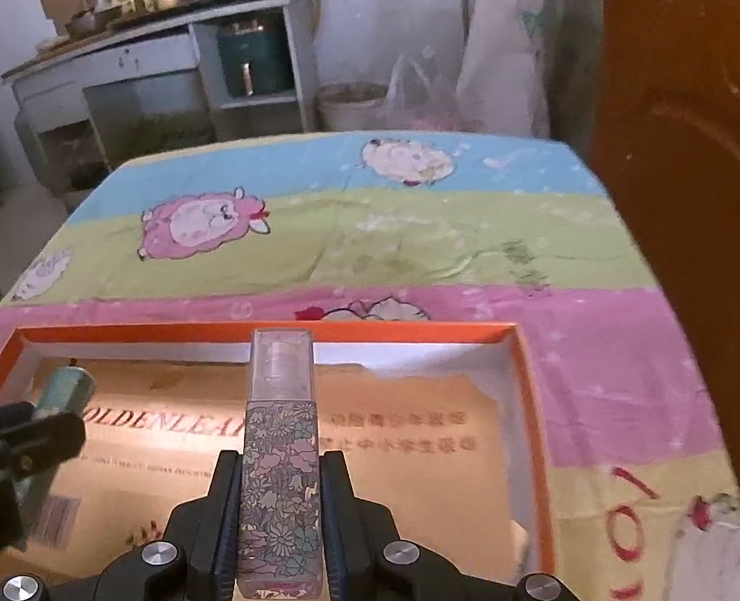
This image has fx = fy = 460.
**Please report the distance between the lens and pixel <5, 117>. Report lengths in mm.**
1829 millimeters

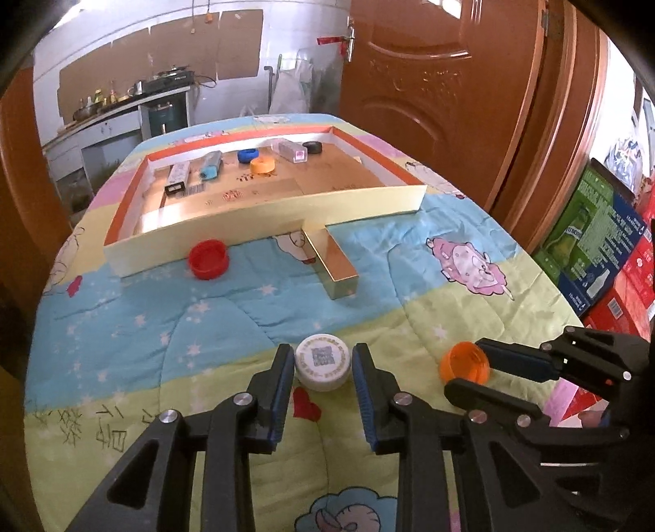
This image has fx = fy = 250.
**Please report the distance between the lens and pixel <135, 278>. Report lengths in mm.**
155 millimeters

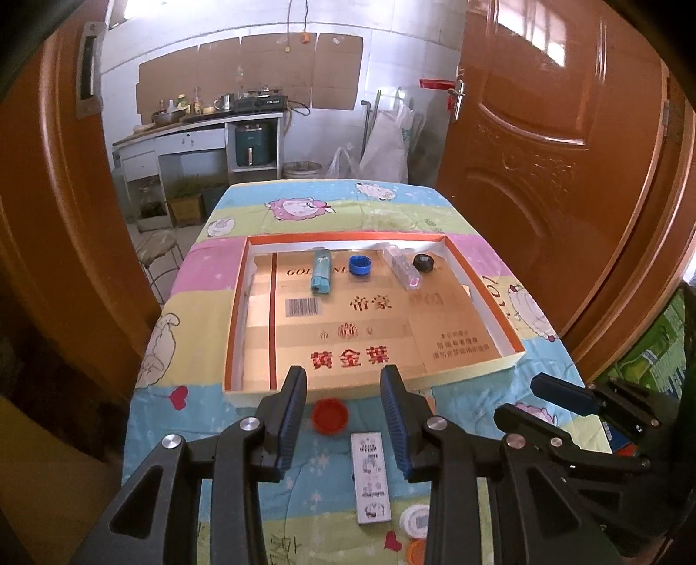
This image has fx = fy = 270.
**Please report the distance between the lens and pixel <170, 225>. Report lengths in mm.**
1579 millimeters

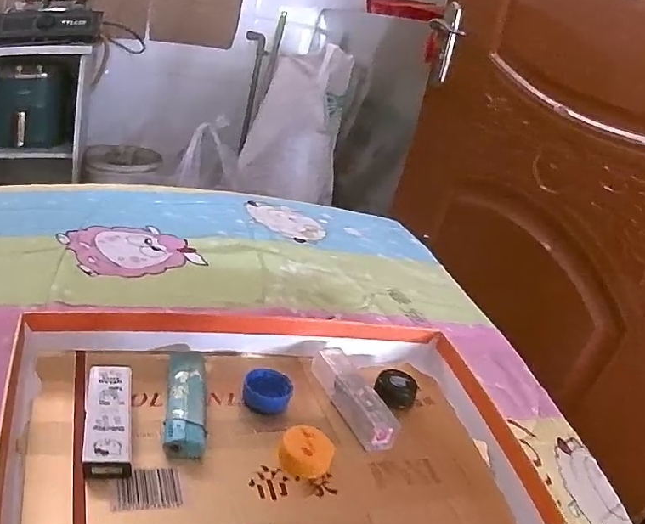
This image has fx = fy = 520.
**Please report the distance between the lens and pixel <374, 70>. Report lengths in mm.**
1839 millimeters

